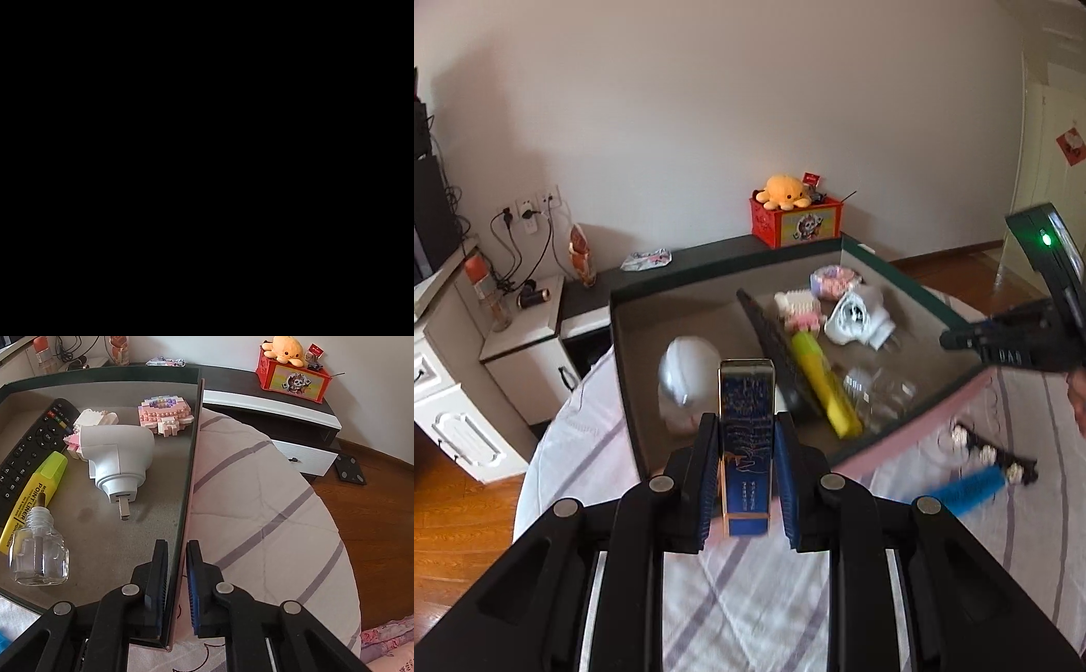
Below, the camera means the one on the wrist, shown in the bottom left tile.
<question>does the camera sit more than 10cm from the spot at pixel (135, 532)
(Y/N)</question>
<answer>Y.</answer>
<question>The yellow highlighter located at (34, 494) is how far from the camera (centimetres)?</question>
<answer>About 13.9cm from the camera.</answer>
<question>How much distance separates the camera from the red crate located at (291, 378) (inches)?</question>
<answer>Looks like 32.8in.</answer>
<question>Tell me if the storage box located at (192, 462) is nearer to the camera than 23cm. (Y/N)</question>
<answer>Y.</answer>
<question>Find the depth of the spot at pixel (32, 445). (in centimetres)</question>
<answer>Approximately 15.3cm.</answer>
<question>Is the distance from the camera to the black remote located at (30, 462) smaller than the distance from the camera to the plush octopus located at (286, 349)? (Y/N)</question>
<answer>Y.</answer>
